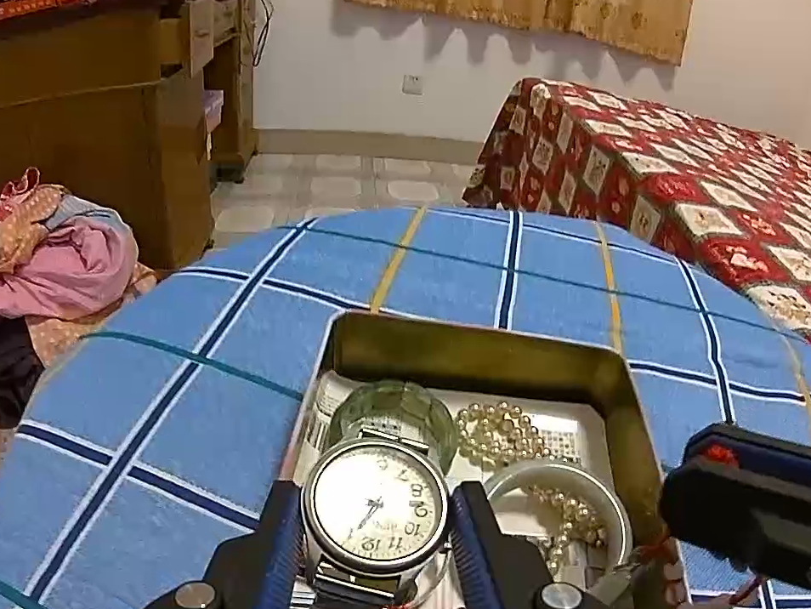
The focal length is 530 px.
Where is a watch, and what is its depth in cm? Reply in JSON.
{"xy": [375, 498], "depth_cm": 11.7}
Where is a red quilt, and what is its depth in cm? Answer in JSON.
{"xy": [791, 230], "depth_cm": 55.7}
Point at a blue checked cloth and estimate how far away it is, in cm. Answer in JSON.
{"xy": [144, 457], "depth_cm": 21.6}
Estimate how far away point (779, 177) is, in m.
0.863
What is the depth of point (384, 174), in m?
2.019
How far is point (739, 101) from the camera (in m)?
1.837
